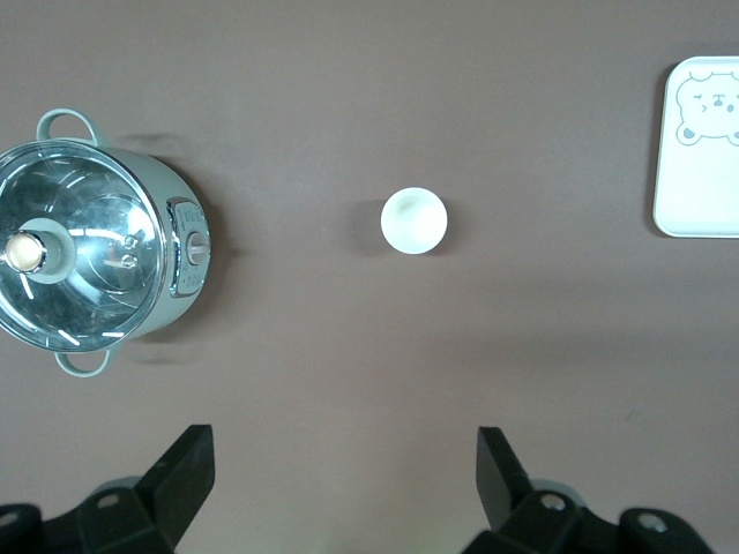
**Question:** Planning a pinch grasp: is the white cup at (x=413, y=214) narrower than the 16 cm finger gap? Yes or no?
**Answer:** Yes

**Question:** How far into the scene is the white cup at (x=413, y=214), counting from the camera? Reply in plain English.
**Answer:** The white cup at (x=413, y=214) has a depth from the camera of 52.5 cm.

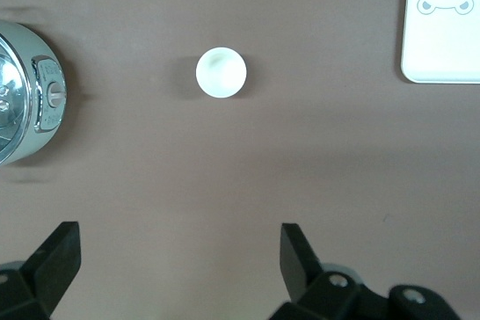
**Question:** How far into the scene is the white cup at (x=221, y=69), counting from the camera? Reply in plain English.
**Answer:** The white cup at (x=221, y=69) has a depth from the camera of 52.4 cm.

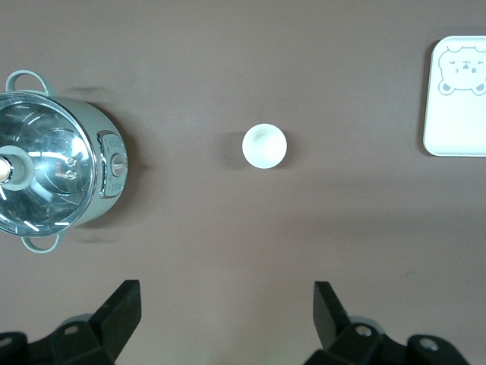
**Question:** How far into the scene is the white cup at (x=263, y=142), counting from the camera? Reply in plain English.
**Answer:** The white cup at (x=263, y=142) has a depth from the camera of 51.3 cm.

